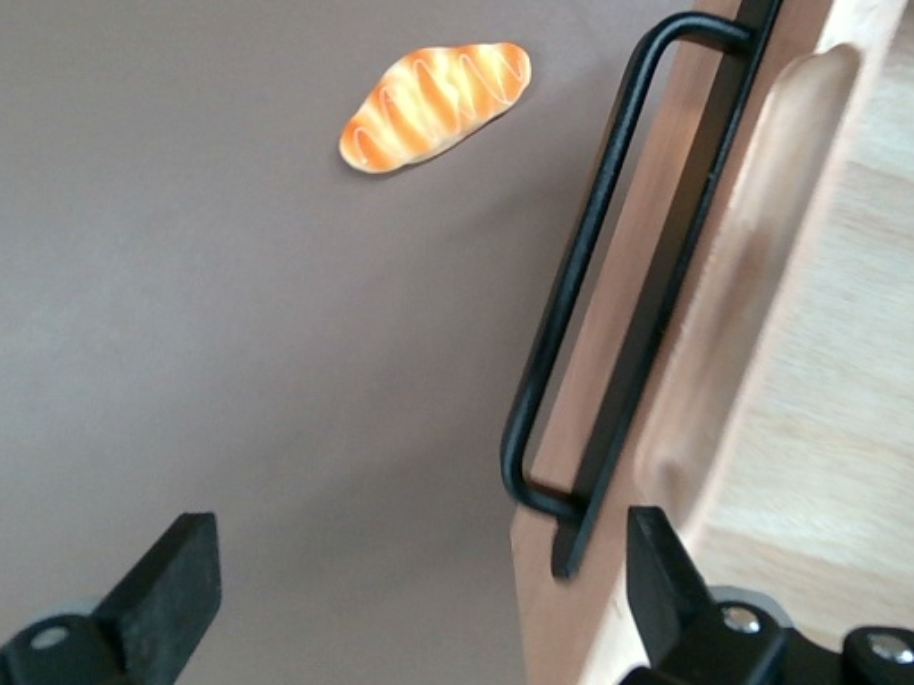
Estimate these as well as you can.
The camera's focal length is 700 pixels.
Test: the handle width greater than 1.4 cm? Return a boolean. true
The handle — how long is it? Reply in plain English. Around 14.6 cm long.
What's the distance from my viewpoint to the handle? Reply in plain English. Its depth is about 18.7 cm.
